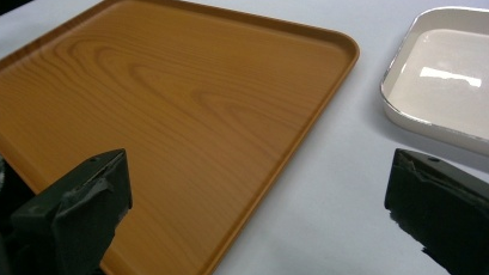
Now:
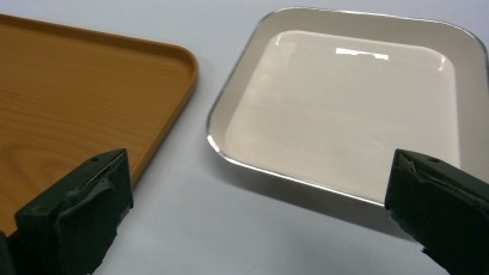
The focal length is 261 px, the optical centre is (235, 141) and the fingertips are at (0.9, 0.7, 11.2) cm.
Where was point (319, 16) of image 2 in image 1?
[469, 16]
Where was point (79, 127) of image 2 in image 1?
[253, 84]
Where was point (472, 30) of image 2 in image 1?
out of view
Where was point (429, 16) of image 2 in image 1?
out of view
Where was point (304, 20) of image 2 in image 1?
[454, 20]
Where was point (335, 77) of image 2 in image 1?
out of view
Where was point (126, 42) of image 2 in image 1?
[287, 26]
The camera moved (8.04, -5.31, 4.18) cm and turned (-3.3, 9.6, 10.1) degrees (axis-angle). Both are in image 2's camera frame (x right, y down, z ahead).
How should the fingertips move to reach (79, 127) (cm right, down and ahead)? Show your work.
In image 1: (253, 84)
Lens distortion: small
Without the rotation = (253, 84) rotated by (3.3, -9.6, -10.1) degrees = (197, 69)
Shift in x = 197 - 79 = 118 px
Pixels from centre = 197 - 235 = -38 px
Depth = (focal length · move right - pixels from centre · move ahead) / shift = (261 · 8.04 - (-38) · 4.18) / 118 = (2098.44 - (-158.84)) / 118 = 2257.28 / 118 = 19.1 cm
Right of the camera = (x - centre x) · depth / focal length = (79 - 235) · 19.1 / 261 = -11.4 cm
Down from the camera = (y - centre y) · depth / focal length = (127 - 141) · 19.1 / 261 = -1.0 cm
From the fingertips = (right, down, depth) - fingertips = (-11.4, -1.0, 19.1) - (0.9, 0.7, 11.2) = (-12.3, -1.7, 7.9) cm
Is that point where the fingertips would close? no
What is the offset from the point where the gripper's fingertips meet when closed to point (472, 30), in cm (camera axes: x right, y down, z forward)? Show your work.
In image 1: out of view, so can't triangulate
Estimated depth ≈ 20.3 cm
Right of the camera ≈ 18.6 cm
Down from the camera ≈ -8.7 cm
From the fingertips = (right, down, depth) - fingertips = (18.6, -8.7, 20.3) - (0.9, 0.7, 11.2) = (17.7, -9.4, 9.1) cm
Is that point where the fingertips would close? no
